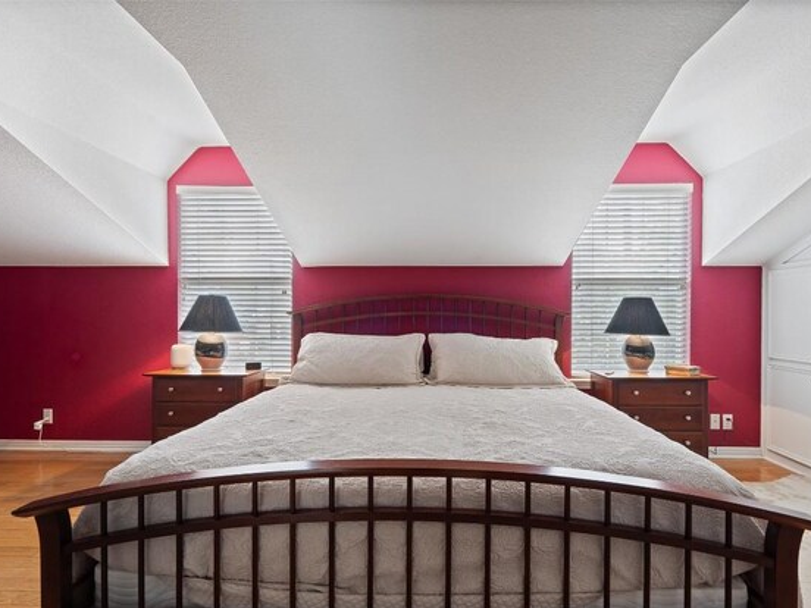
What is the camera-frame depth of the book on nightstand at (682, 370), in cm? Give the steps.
Opposite edges: (664, 369), (701, 370)
Actual size parallel to the image plane ≈ 26.0 cm
Size in pixels = √((701 - 664)² + (370 - 369)²) = 37 px
Focal length ≈ 440 px
Distance from the camera = focal length · actual size / size in pixels = 440 · 26.0 / 37 = 309.2 cm
